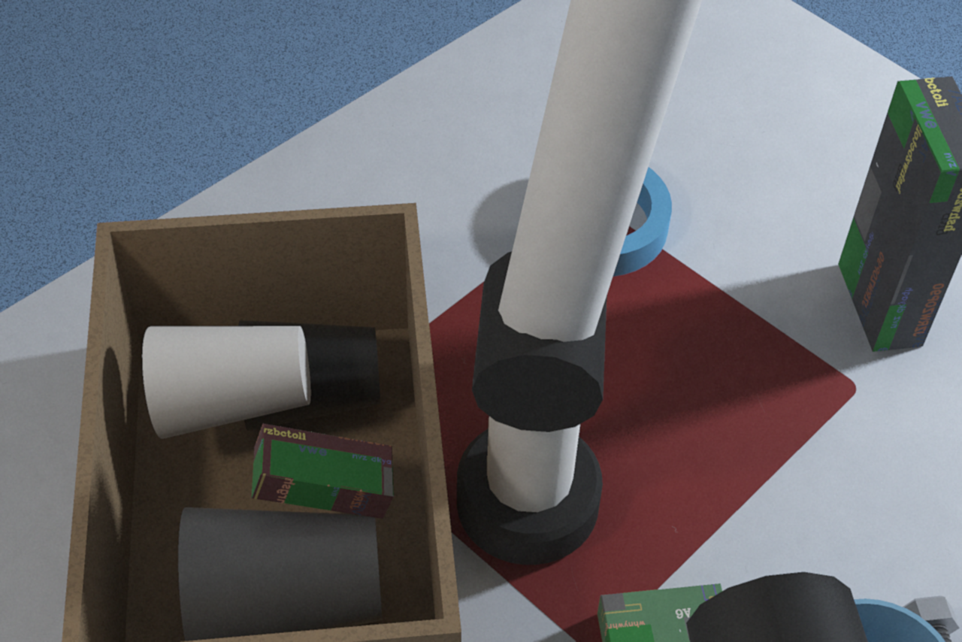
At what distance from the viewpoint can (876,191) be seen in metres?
0.96

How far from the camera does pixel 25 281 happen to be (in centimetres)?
198.2

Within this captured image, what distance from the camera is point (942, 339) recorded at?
1001 millimetres

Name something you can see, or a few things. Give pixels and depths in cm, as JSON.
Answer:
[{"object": "cup", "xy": [276, 572], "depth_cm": 78.8}]

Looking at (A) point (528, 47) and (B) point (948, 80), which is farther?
(A) point (528, 47)

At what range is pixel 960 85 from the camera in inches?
89.48

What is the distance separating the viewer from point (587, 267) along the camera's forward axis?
2.261ft

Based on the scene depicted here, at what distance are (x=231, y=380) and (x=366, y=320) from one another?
17.1 cm

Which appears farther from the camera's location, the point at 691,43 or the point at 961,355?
the point at 691,43

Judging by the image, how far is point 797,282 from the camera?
1.03 metres

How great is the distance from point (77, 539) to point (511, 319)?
0.842ft

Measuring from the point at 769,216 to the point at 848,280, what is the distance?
0.272 ft

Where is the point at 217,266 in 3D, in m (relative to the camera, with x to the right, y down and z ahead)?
(-0.171, -0.035, 0.924)

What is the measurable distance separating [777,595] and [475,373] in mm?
259

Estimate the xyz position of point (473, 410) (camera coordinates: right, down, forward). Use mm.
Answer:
(-5, 60, 955)

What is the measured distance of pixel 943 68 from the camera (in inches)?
90.47

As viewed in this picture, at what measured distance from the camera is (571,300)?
2.325 feet

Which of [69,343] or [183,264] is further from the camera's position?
[69,343]
